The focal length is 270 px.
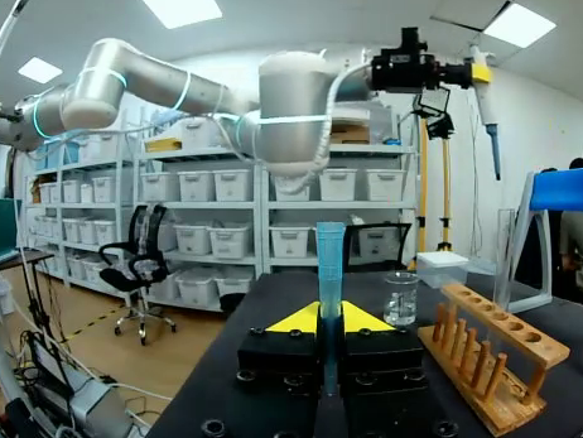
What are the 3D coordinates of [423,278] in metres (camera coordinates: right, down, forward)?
(0.342, 0.160, 0.627)

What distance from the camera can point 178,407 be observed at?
8.52 inches

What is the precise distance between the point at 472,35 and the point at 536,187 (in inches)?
101.61

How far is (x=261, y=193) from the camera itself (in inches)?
77.07

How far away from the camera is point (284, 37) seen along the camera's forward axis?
2258 millimetres

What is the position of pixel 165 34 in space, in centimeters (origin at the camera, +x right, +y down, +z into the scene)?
(-137.4, -182.2, 201.7)

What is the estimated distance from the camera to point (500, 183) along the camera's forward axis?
219.2 cm

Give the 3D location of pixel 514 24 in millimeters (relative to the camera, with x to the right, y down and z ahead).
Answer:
(1905, -1765, 1239)

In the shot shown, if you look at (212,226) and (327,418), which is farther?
(212,226)

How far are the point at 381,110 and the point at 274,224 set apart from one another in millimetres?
1482

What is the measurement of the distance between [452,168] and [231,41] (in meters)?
2.64

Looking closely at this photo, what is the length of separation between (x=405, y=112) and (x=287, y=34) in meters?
1.45

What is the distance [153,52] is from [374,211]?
2.97 m

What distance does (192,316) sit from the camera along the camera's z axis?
6.956 ft

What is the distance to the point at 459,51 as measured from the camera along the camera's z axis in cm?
201.9

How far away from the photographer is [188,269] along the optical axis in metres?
2.39

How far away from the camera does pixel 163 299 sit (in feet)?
6.98

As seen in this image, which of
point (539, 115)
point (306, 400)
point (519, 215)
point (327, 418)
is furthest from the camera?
point (539, 115)

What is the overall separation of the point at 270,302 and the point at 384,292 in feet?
0.86

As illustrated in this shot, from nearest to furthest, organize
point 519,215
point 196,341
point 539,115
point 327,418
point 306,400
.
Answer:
point 306,400 < point 327,418 < point 519,215 < point 196,341 < point 539,115

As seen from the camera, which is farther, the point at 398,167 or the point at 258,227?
the point at 398,167

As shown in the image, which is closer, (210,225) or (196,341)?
(196,341)

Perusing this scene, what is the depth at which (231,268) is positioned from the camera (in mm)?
2375
